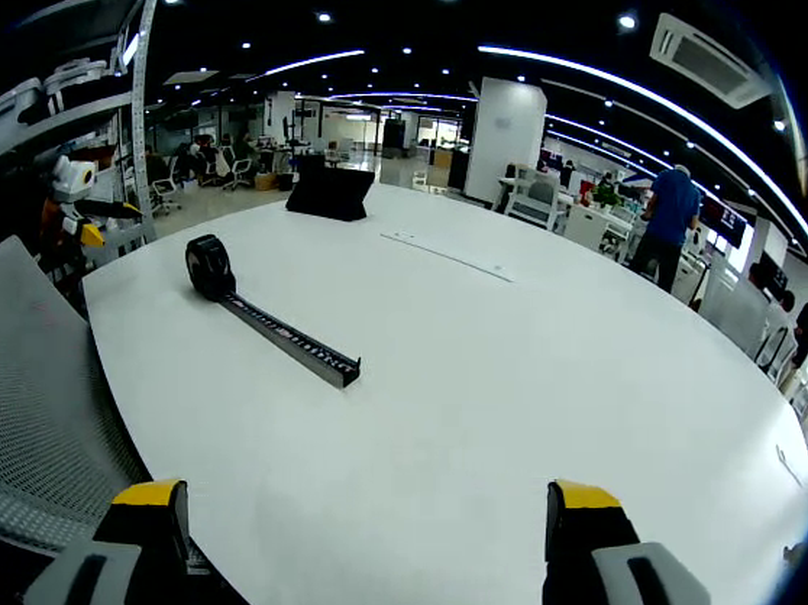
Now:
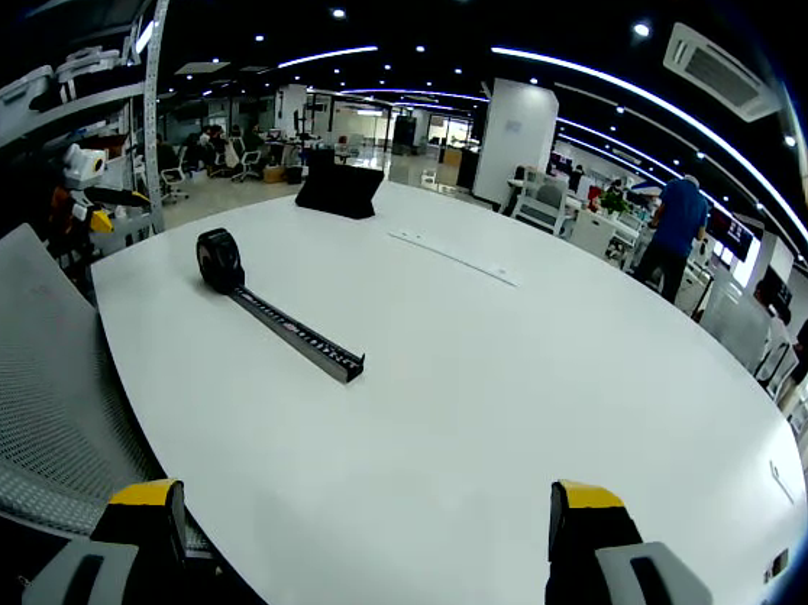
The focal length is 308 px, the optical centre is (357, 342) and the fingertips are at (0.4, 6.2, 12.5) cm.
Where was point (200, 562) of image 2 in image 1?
[198, 577]
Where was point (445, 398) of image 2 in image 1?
[445, 399]
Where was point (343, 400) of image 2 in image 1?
[340, 404]
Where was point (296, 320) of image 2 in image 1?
[288, 325]
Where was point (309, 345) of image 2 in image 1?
[303, 350]
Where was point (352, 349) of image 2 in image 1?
[347, 353]
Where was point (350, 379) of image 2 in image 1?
[346, 383]
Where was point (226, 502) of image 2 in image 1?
[222, 516]
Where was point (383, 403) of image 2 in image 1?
[380, 405]
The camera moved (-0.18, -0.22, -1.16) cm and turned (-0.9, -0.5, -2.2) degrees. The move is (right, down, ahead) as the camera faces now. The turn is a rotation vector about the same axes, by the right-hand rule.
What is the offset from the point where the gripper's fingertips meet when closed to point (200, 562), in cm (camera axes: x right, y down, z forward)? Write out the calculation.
Same point in image 1: (198, 577)
Lens distortion: too large to triangulate
Depth by eye ~ 15.9 cm
Right of the camera ~ -11.4 cm
Down from the camera ~ 16.0 cm
Offset = (right, down, depth) - fingertips = (-11.4, 16.0, 15.9) - (0.4, 6.2, 12.5) = (-11.8, 9.8, 3.4) cm
Between the fingers? no
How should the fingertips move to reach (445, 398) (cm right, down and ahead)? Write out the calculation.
Same point in image 1: (445, 399)
Lens distortion: small
Corrected for the turn = (445, 399) rotated by (0.9, 0.5, 2.2) degrees = (445, 398)
Parallax in x = 445 - 445 = 0 px, too small to triangulate
Depth by eye ~ 30.4 cm
Right of the camera ~ 9.0 cm
Down from the camera ~ 5.8 cm
Offset = (right, down, depth) - fingertips = (9.0, 5.8, 30.4) - (0.4, 6.2, 12.5) = (8.6, -0.4, 17.9) cm
Between the fingers? no
